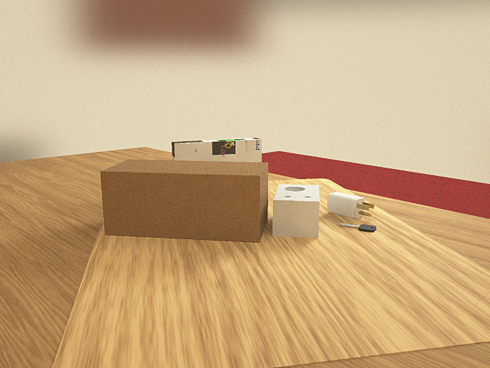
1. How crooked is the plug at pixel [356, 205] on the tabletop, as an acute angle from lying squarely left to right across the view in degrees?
~47 deg
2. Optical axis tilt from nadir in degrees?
~77 deg
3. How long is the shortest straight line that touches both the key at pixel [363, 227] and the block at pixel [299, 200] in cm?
~3 centimeters
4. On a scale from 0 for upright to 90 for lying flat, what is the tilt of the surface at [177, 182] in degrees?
~0 deg
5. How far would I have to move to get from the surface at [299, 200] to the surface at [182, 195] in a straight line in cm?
~14 centimeters
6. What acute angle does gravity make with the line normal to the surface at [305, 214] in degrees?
~90 deg
